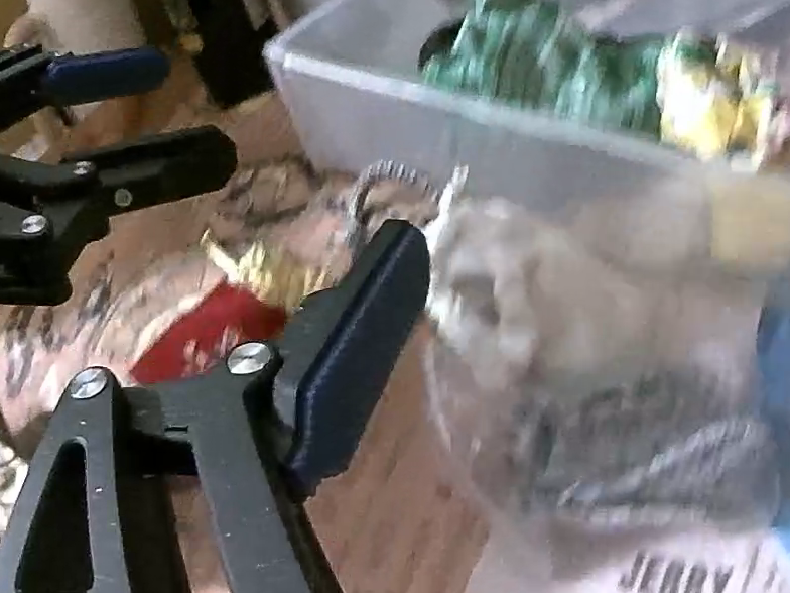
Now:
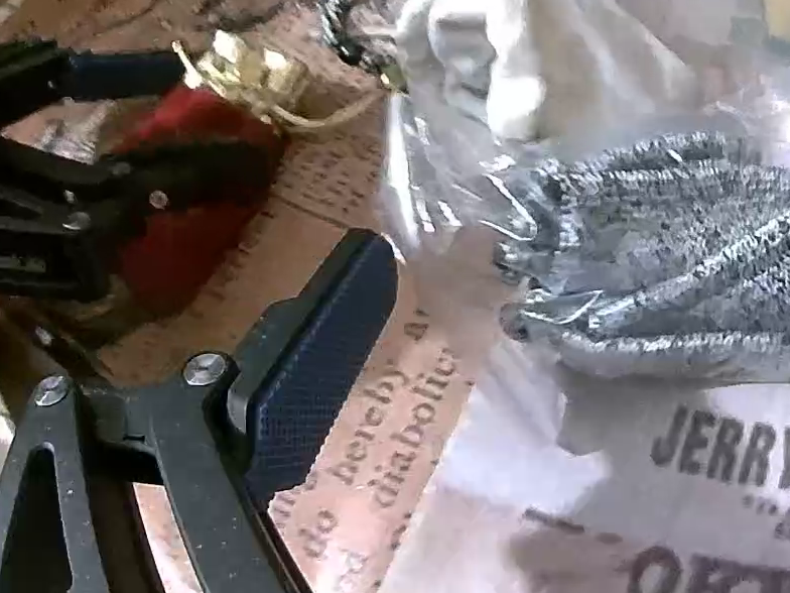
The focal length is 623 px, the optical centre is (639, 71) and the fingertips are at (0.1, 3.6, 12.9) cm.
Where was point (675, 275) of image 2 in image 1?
[631, 469]
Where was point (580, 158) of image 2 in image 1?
[563, 398]
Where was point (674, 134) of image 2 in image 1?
[631, 376]
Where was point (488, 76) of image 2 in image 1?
[493, 321]
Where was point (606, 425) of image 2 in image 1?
[585, 565]
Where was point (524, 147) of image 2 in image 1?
[522, 385]
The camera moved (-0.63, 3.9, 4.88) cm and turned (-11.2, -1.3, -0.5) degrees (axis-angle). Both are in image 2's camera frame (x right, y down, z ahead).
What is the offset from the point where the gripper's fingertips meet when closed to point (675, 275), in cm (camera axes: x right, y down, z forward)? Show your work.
Match in image 1: (631, 469)
Lens distortion: too large to triangulate
Estimated depth ≈ 10.5 cm
Right of the camera ≈ 0.6 cm
Down from the camera ≈ 3.6 cm
Offset = (right, down, depth) − fingertips = (0.6, 3.6, 10.5) − (0.1, 3.6, 12.9) = (0.5, 0.0, -2.4) cm
If I closed now, would that point be between the fingertips? yes
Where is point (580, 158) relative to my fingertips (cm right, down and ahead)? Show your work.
Match in image 1: (563, 398)
Lens distortion: too large to triangulate
Estimated depth ≈ 11.3 cm
Right of the camera = (x − centre x) × depth / focal length = (580 − 639) × 11.3 / 623 = -1.1 cm
Down from the camera = (y − centre y) × depth / focal length = (158 − 71) × 11.3 / 623 = 1.6 cm
Offset = (right, down, depth) − fingertips = (-1.1, 1.6, 11.3) − (0.1, 3.6, 12.9) = (-1.2, -2.0, -1.6) cm
If I closed now, would that point be between the fingertips? no
